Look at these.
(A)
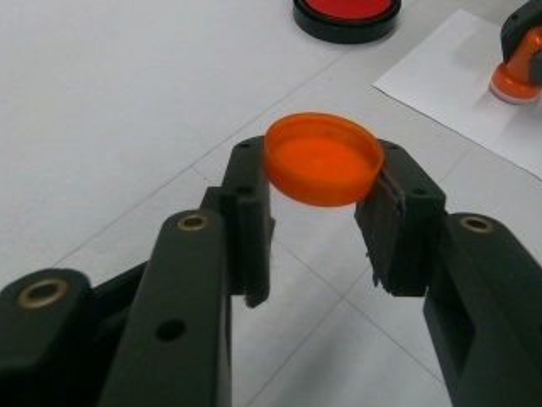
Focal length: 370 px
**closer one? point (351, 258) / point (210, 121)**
point (351, 258)

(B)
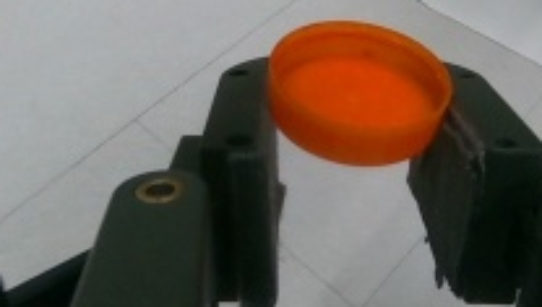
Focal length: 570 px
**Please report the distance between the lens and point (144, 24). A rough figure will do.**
about 8 inches

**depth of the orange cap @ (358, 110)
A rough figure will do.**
about 4 inches

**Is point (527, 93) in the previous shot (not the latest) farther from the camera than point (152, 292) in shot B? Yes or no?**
yes

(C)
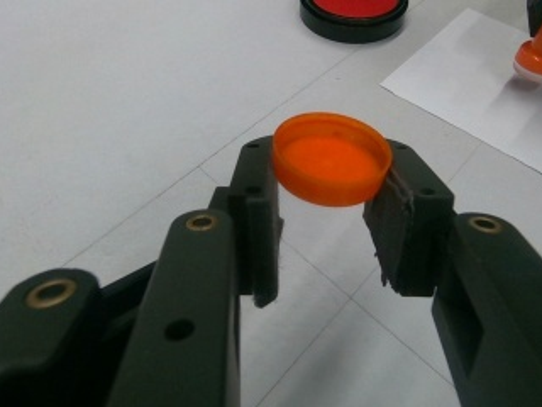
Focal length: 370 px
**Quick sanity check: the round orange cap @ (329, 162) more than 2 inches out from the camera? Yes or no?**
yes

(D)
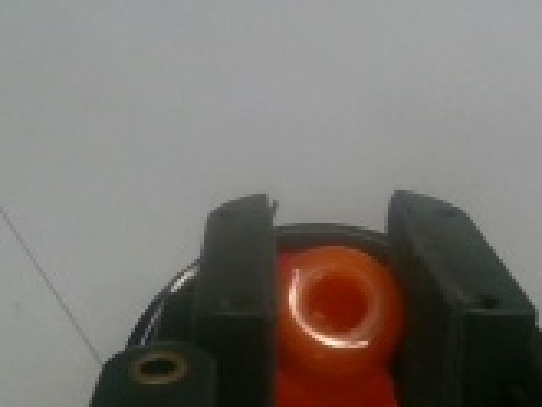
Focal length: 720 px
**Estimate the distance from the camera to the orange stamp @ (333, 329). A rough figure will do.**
about 4 inches

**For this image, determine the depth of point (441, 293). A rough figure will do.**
about 3 inches

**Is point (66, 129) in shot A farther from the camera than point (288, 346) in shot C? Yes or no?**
yes

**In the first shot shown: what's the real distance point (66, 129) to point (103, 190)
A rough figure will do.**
about 2 inches

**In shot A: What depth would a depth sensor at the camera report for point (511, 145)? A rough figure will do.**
about 7 inches

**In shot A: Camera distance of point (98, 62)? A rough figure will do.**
about 9 inches

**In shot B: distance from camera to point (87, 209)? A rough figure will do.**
about 6 inches

